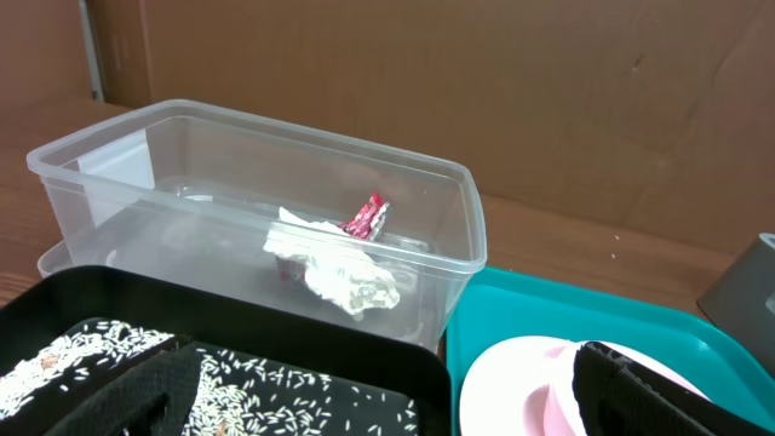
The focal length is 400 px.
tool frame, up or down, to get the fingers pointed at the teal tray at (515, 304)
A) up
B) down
B
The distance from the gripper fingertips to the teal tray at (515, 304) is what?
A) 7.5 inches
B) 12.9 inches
B
